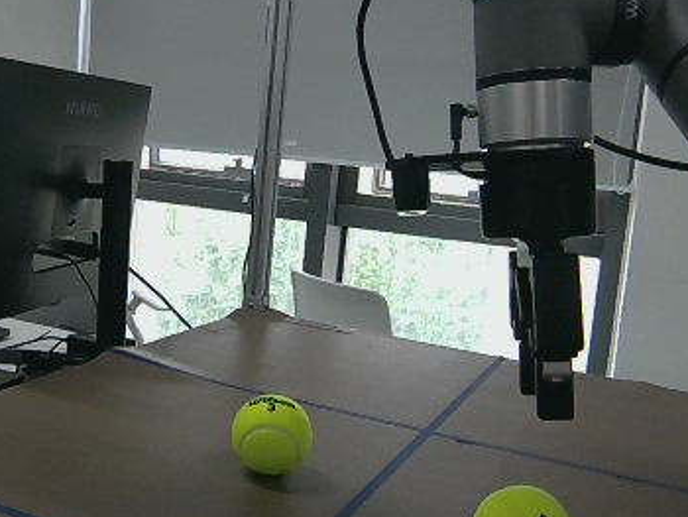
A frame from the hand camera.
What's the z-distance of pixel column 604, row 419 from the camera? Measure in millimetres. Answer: 1069 millimetres
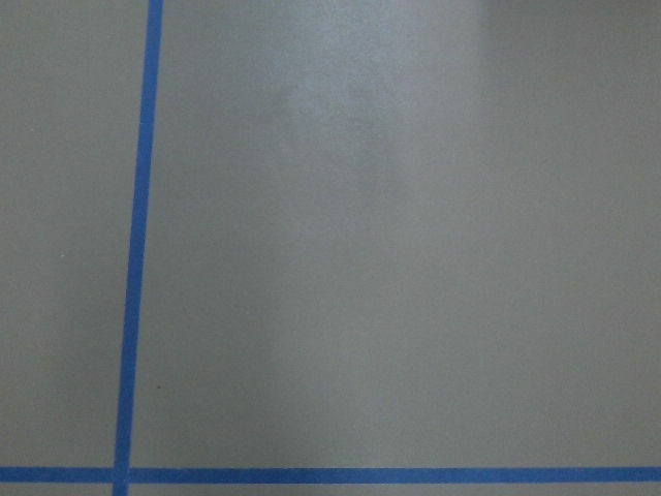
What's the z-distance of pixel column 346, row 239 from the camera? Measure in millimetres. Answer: 330 millimetres
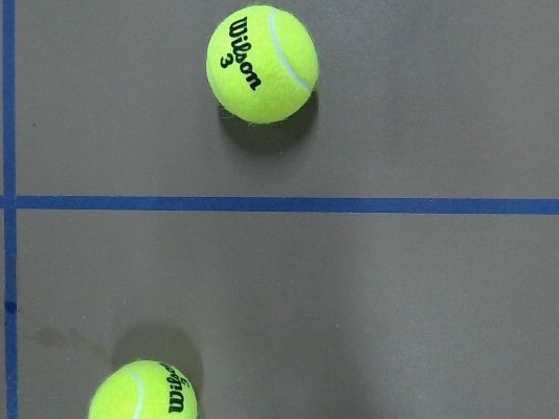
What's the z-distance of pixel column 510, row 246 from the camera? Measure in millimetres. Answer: 315 millimetres
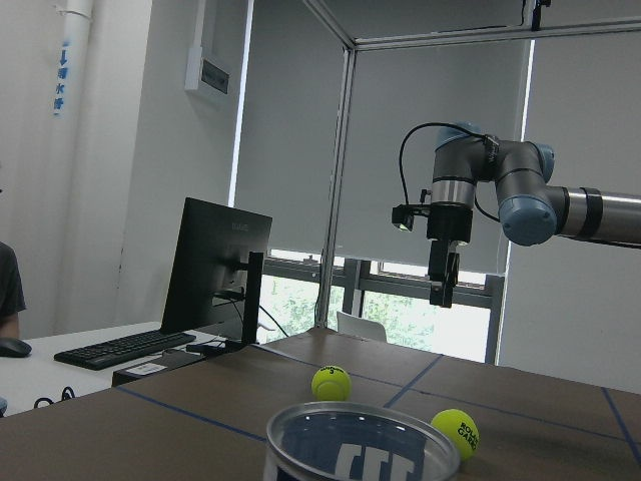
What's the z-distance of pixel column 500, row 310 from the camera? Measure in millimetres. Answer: 2506 millimetres
